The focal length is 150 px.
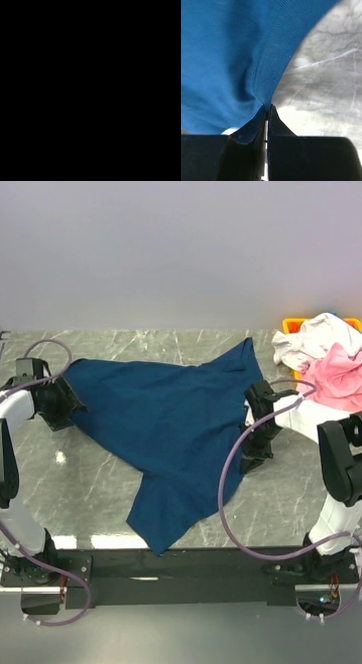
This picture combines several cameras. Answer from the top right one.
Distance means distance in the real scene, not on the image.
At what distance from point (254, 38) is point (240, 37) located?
1.1cm

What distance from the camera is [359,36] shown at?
0.288 ft

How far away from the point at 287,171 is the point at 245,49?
0.11 meters

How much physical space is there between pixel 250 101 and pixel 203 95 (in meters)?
0.07

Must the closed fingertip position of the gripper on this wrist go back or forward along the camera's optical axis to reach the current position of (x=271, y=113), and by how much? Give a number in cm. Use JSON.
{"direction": "back", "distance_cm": 3.2}

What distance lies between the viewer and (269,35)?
0.11 m

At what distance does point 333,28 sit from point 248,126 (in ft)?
0.26

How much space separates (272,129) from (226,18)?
80mm

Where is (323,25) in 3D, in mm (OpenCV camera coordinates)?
(32, -39, 89)

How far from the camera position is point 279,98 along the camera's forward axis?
0.16m

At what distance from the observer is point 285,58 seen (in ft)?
0.38

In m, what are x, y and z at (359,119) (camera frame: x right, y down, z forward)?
(0.090, 0.029, 0.149)

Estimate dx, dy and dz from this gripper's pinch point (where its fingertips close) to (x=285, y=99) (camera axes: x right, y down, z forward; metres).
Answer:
(0.018, -0.009, 0.009)

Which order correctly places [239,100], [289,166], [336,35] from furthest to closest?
1. [239,100]
2. [336,35]
3. [289,166]

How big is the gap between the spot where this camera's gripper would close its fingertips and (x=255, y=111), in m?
0.05

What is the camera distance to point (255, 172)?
0.226ft

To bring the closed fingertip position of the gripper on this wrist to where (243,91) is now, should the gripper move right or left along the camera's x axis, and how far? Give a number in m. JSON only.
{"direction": "left", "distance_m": 0.027}

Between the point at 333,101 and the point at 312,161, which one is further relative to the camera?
the point at 333,101

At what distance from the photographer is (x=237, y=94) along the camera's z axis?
0.17 meters

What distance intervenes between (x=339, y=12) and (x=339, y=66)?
0.04m

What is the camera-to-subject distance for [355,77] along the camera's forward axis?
11.2 centimetres

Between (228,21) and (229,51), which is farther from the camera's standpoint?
(229,51)

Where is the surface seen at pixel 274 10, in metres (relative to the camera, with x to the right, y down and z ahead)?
(0.002, -0.049, 0.091)

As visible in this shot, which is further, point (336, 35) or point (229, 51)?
point (229, 51)

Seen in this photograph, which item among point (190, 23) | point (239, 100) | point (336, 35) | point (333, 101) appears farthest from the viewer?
point (239, 100)

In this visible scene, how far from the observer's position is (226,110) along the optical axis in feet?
0.70

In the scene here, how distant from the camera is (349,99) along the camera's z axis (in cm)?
13.2
